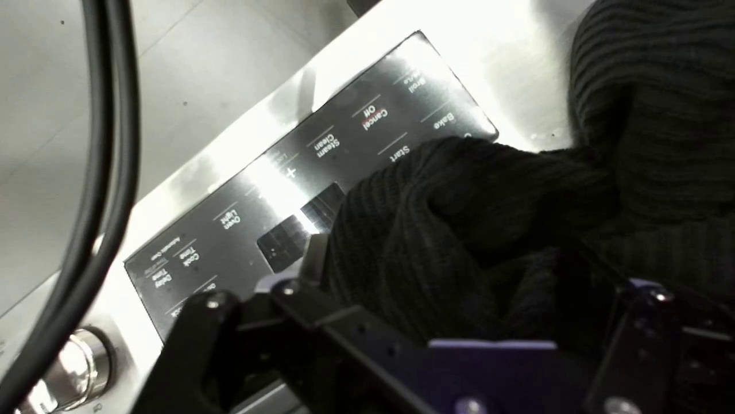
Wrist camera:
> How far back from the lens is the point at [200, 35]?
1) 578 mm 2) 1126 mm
2
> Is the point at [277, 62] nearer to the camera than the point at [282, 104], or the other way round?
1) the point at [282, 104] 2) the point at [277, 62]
1
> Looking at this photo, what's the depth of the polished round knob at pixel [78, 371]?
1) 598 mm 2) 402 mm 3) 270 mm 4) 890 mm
3
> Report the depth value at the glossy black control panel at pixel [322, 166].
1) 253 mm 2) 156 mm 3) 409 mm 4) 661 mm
1
